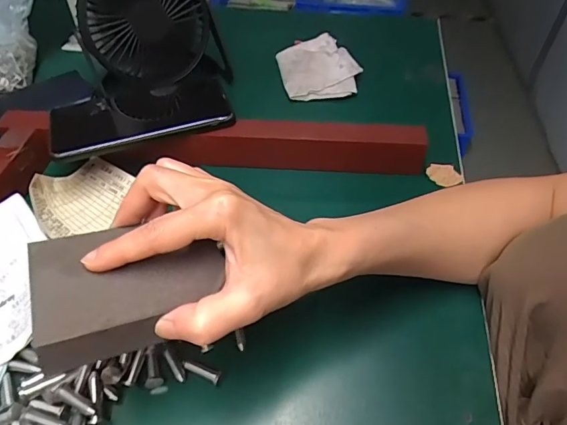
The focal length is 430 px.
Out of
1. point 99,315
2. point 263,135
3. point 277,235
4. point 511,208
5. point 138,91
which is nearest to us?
point 99,315

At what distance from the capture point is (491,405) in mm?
266

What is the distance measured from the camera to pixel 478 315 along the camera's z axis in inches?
12.23

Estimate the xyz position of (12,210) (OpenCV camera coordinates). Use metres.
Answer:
(-0.203, -0.001, 0.324)

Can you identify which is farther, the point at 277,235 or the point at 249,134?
the point at 249,134

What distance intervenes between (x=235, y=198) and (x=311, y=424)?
0.486 feet

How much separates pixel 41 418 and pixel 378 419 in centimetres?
20.3

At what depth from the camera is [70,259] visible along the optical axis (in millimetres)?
230

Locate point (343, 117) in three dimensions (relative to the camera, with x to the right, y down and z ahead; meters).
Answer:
(0.070, -0.111, 0.507)

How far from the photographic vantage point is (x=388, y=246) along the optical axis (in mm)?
267

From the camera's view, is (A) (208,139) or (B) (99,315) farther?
(A) (208,139)

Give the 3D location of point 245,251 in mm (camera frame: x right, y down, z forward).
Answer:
(-20, 20, 224)

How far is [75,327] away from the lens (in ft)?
0.654

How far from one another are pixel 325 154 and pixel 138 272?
214 mm

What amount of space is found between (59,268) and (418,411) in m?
0.225

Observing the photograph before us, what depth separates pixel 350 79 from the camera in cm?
48.7

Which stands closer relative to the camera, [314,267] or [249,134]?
[314,267]

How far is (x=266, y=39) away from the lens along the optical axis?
71.2 cm

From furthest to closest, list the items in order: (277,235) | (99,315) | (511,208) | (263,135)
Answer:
(263,135) → (511,208) → (277,235) → (99,315)

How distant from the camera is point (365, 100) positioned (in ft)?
1.604

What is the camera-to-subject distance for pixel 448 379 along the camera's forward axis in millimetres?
281

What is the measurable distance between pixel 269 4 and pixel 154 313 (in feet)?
5.130

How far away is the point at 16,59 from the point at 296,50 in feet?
1.062
